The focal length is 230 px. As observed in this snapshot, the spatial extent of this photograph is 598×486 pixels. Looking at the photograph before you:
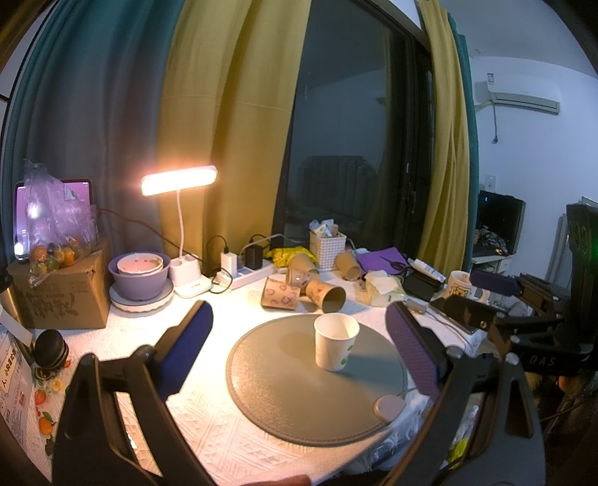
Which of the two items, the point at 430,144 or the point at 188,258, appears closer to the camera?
the point at 188,258

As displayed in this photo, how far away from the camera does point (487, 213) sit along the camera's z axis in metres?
1.416

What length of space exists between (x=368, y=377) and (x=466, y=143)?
4.352 feet

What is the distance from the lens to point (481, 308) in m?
0.115

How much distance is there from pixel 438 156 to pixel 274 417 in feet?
4.303

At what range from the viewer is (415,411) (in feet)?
0.782

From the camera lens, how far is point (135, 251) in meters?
0.508

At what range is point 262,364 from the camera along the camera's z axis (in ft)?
1.128

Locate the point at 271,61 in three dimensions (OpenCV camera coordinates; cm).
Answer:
(-7.0, -49.3, 48.0)

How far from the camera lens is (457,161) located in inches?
39.72

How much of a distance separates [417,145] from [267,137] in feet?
3.236

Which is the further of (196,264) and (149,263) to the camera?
(196,264)

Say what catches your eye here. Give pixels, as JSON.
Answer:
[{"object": "wall air conditioner", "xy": [525, 98]}]

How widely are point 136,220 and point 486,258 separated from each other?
1.722 meters

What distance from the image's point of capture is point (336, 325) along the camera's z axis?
369mm

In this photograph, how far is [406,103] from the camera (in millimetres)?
1049

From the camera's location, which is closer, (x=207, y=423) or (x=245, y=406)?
(x=207, y=423)

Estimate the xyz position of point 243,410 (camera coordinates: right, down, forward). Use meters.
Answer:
(-0.074, 0.233, 0.245)
